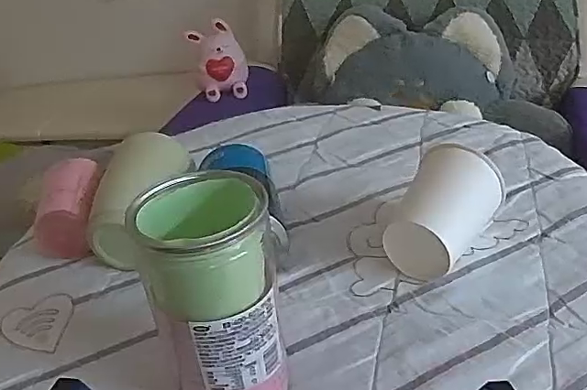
If the white cup is the target, which direction of camera turn would worsen the aim, right or left?
left
Compared with the left side of the image, does the right side show less or more of the white cup?
more
